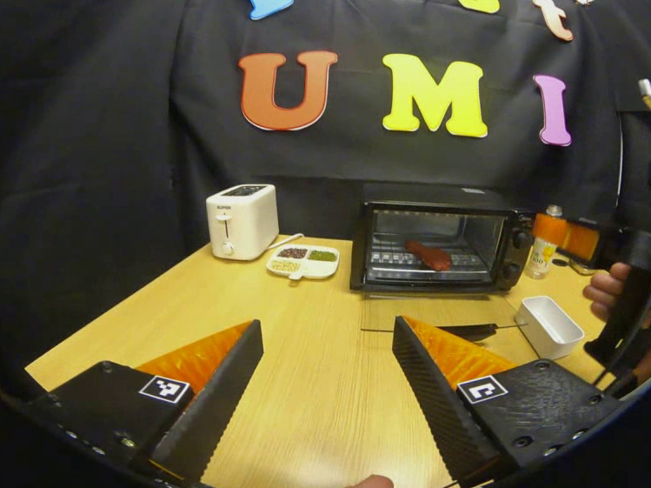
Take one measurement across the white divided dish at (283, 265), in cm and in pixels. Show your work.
Physical size ≈ 15.0 cm
Edge pixels: (267, 262), (338, 262)
Size in the image = 338 - 267 = 71 px
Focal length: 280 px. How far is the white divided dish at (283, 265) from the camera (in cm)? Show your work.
Depth = focal length × physical size / size in the image = 280 × 15.0 / 71 = 59.2 cm
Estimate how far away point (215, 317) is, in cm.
38.0
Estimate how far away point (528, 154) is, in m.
0.711
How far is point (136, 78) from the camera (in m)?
0.553
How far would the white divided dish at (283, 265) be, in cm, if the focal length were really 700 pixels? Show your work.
Depth = focal length × physical size / size in the image = 700 × 15.0 / 71 = 147.9 cm
